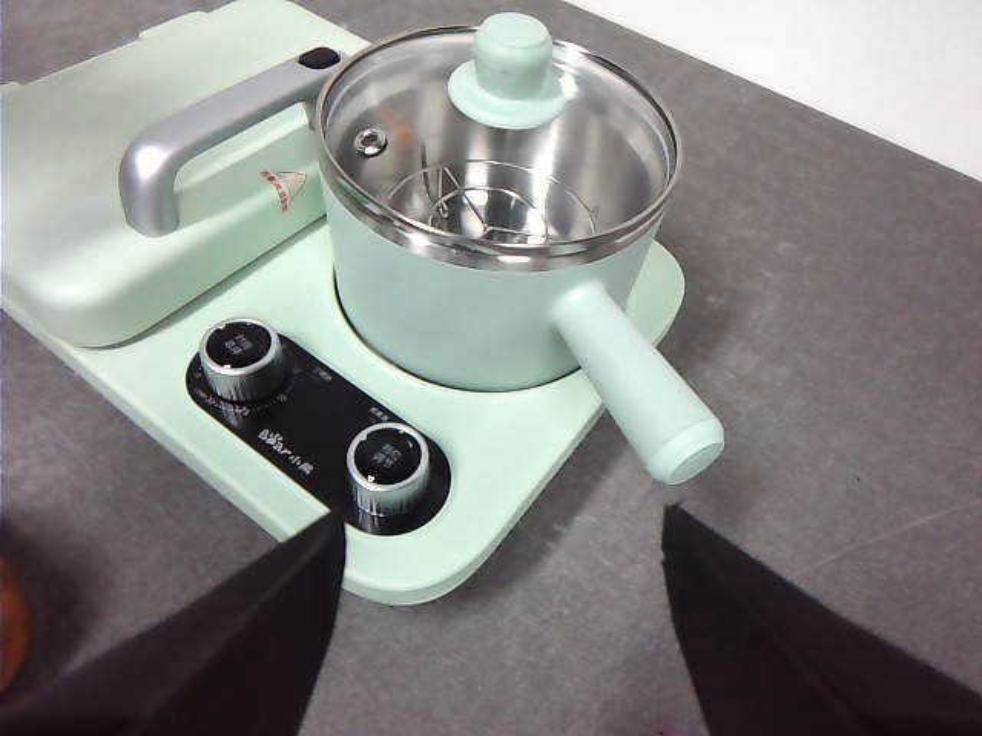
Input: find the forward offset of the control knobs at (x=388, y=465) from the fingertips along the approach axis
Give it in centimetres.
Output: 14.0 cm
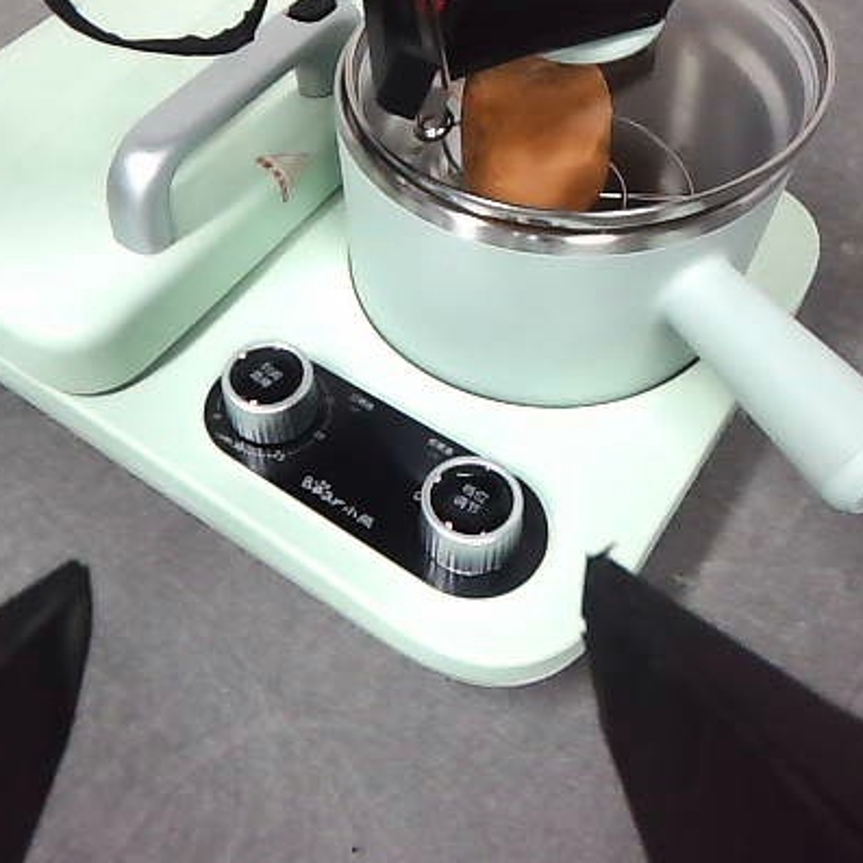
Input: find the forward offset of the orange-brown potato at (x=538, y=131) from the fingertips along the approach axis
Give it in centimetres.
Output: 23.2 cm
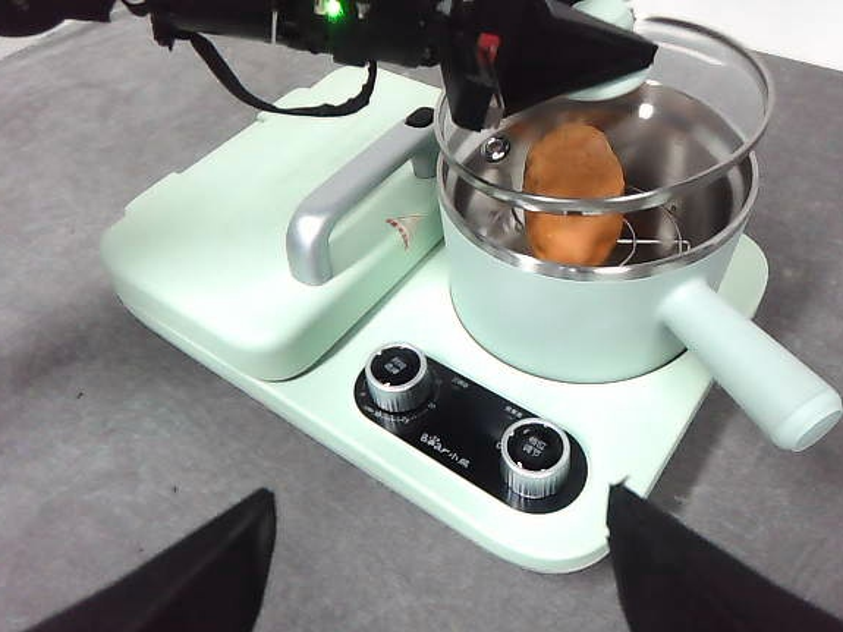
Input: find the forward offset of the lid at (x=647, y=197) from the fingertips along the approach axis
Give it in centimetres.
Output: 19.2 cm
